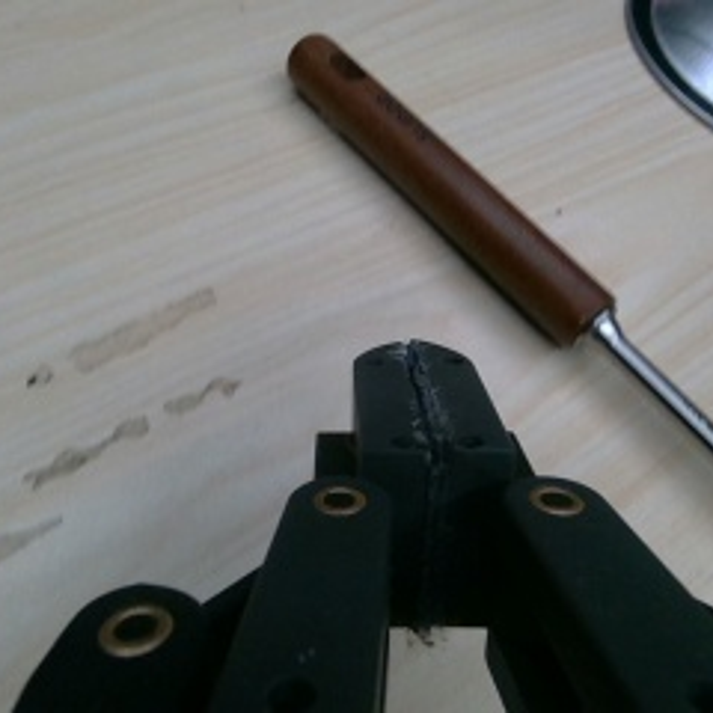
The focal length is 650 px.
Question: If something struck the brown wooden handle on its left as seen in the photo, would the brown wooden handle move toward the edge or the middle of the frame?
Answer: the edge

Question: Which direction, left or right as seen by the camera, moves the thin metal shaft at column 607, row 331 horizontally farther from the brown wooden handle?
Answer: right

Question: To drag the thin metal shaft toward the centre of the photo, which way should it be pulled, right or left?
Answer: left

